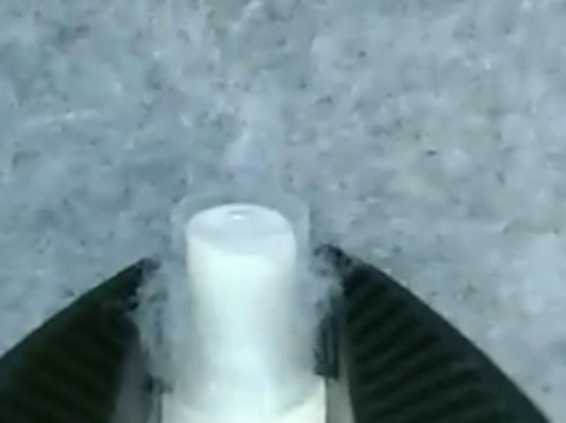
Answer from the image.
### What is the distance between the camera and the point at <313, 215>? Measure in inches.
5

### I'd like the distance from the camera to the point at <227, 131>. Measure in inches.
4

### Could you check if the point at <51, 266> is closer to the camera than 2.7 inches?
No.

